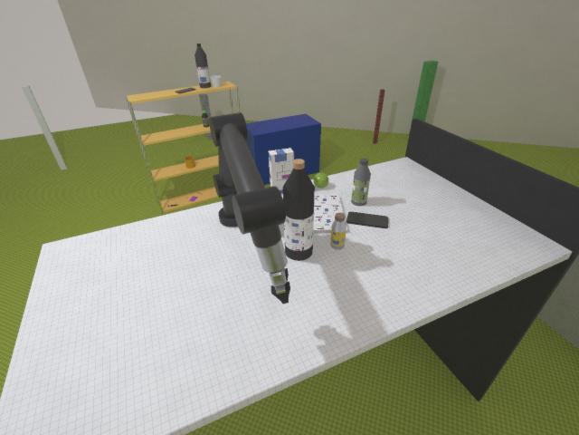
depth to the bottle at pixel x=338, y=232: 98.9 centimeters
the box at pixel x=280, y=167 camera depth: 124.3 centimeters
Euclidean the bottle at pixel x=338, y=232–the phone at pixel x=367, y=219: 20.2 centimeters
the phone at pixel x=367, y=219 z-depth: 114.3 centimeters
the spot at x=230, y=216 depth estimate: 113.0 centimeters
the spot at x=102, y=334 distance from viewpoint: 79.2 centimeters
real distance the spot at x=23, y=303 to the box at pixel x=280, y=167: 200.9 centimeters
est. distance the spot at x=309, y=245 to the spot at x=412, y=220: 41.8 centimeters
